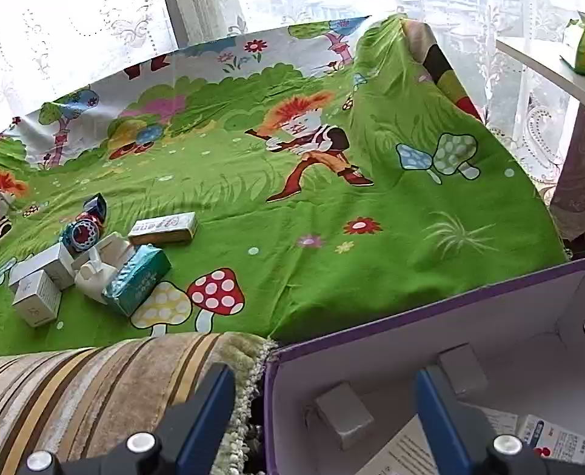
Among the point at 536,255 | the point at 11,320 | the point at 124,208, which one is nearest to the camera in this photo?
the point at 536,255

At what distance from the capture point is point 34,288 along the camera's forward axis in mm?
329

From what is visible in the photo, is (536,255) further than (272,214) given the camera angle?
No

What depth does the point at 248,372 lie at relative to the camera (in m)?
0.237

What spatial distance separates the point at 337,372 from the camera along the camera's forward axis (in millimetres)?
287

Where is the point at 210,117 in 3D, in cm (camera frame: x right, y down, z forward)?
(-14.8, -21.5, 63.1)

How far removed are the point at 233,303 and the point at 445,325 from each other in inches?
7.03

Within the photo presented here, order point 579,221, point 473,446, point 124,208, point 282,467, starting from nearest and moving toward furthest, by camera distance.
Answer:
point 473,446 → point 282,467 → point 124,208 → point 579,221

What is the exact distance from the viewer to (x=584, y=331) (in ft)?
0.916

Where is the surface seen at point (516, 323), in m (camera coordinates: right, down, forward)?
(0.209, 0.078, 0.297)

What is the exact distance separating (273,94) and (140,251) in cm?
38.4

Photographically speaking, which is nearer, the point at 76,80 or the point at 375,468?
the point at 375,468

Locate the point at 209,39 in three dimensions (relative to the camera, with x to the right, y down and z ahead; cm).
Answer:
(-18.3, -42.4, 70.3)

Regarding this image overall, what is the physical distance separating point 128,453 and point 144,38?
85.4 cm

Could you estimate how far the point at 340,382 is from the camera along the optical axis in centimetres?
29.9

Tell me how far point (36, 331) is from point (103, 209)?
207 mm

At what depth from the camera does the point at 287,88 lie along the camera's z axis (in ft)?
2.005

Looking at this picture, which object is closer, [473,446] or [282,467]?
[473,446]

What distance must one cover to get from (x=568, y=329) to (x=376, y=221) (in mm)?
237

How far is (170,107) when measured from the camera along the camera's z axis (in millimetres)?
668

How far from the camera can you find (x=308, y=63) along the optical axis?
629 mm

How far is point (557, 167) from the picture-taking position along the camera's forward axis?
842 mm

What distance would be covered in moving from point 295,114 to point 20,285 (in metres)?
0.455
